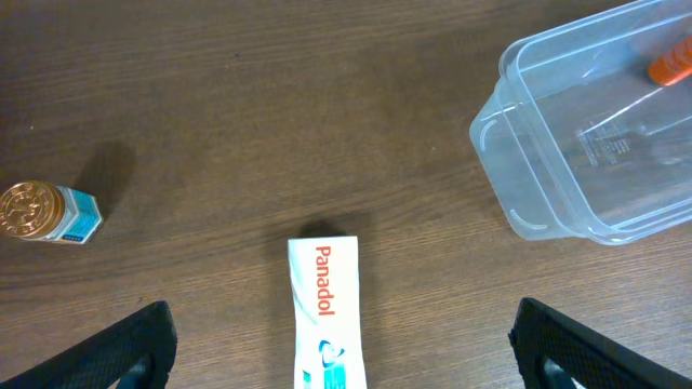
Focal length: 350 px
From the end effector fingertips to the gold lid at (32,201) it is 9.9 in.
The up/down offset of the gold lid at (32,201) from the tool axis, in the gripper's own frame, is 1.3 in down.
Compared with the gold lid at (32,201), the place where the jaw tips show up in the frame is lower.
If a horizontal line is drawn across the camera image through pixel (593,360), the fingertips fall above it.
